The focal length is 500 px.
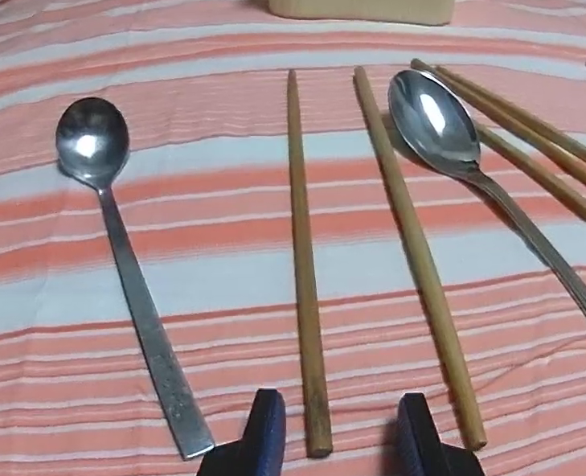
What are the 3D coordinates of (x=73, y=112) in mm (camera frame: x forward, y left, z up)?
(210, 102, 59)

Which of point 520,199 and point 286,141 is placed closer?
point 520,199

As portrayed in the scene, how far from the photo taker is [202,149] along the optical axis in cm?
22.3

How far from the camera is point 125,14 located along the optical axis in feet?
1.352

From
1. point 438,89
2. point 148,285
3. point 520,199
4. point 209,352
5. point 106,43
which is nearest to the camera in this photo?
point 209,352

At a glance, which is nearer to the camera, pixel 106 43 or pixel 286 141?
pixel 286 141

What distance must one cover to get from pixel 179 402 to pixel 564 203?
6.89 inches

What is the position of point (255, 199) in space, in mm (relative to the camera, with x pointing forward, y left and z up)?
(195, 15, 15)

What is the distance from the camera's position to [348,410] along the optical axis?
0.125 metres

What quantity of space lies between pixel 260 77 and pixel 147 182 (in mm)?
116

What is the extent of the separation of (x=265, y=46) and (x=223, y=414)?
26.9 cm

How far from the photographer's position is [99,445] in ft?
0.381

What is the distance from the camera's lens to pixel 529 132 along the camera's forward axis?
23.4 centimetres

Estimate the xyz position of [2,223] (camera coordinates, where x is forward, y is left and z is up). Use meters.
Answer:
(0.188, 0.126, 0.009)

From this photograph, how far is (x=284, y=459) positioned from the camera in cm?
11.5

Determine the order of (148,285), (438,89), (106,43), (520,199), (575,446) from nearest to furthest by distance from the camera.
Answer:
(575,446) → (148,285) → (520,199) → (438,89) → (106,43)

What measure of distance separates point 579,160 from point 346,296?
0.528ft

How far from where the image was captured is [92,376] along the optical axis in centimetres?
13.3

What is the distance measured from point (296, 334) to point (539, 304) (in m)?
0.082

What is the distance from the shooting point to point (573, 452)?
0.357ft

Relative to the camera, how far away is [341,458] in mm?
114

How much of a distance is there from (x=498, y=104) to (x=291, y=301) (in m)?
0.187

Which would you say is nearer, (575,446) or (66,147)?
(575,446)
